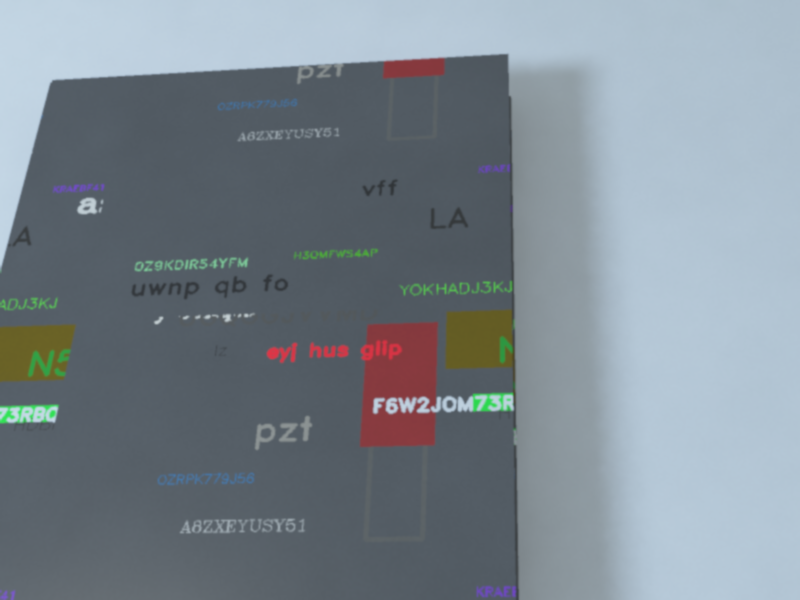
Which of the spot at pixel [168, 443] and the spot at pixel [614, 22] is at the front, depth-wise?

the spot at pixel [168, 443]

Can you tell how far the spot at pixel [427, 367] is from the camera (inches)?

around 12.2 inches

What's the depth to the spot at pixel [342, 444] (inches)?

around 11.9 inches

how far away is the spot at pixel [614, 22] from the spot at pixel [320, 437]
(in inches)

around 6.8 inches

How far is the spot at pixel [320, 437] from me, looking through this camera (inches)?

around 11.9 inches

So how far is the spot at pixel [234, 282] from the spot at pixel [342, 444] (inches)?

around 2.3 inches

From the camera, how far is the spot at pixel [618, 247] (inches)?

around 13.7 inches

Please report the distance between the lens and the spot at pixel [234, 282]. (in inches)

around 13.1 inches

